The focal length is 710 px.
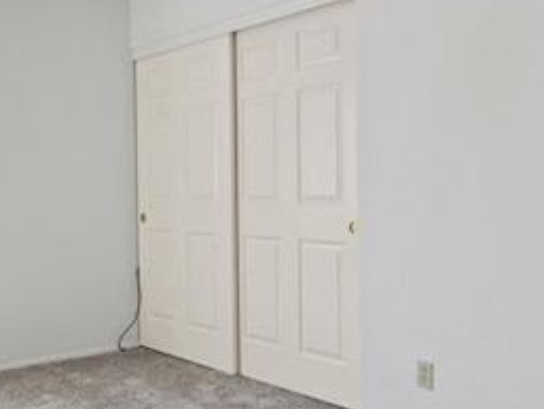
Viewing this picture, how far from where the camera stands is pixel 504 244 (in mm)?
2895

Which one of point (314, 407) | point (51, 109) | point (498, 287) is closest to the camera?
point (498, 287)

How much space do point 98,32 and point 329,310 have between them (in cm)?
229

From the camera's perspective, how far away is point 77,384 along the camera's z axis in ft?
12.3

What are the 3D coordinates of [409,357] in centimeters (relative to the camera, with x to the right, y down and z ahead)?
(56, 65, 320)

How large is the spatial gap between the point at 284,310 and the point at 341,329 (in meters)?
0.39

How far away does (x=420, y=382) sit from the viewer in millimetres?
3162

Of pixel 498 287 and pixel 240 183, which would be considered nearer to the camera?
pixel 498 287

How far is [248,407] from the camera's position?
3.49 meters

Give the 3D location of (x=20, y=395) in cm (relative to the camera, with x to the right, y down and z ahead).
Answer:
(-130, 99, 351)

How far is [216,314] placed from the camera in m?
4.21

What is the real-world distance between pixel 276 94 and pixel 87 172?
4.49ft

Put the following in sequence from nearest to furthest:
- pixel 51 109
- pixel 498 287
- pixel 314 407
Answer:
pixel 498 287 < pixel 314 407 < pixel 51 109

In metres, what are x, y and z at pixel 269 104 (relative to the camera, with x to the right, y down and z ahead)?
(-0.03, -0.54, 3.89)

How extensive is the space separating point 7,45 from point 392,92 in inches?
88.2

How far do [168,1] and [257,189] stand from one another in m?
1.35

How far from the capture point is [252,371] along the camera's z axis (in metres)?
4.04

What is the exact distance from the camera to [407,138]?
3169mm

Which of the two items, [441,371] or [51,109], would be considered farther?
[51,109]

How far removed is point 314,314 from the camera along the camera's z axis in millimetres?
3720

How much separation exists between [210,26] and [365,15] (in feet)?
3.66

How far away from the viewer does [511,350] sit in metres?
2.89

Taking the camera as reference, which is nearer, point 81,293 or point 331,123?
point 331,123
